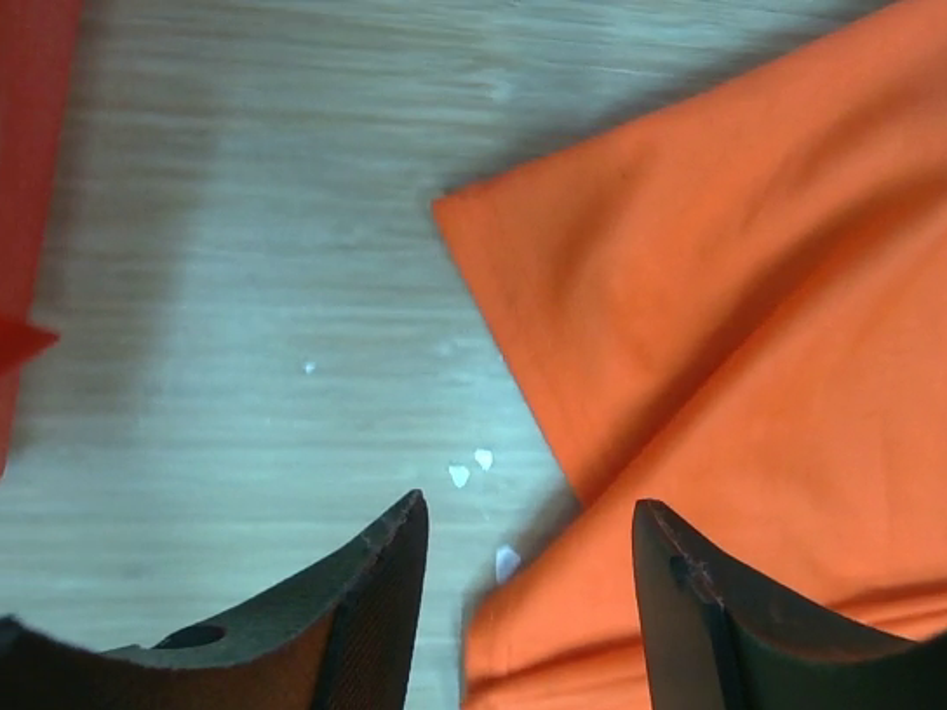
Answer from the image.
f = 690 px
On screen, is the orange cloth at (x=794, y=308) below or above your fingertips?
above
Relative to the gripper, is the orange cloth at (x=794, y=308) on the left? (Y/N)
N
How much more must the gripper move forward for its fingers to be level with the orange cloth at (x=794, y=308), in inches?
2.9 inches
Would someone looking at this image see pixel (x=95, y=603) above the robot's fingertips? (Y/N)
N
